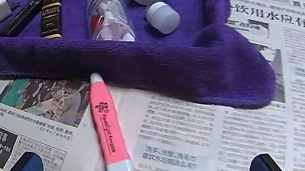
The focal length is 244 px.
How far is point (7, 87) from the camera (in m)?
0.197
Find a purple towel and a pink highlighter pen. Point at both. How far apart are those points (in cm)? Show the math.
Purple towel: pixel (150, 61), depth ≈ 16.1 cm
Pink highlighter pen: pixel (109, 128), depth ≈ 15.4 cm
Difference across the image ≈ 5.1 cm
Depth difference = 16.1 - 15.4 = 0.7 cm
Straight-line distance = √(difference across the image² + depth difference²) = √(5.1² + 0.7²) = 5.1 cm
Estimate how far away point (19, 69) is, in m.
0.194
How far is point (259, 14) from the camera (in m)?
0.229
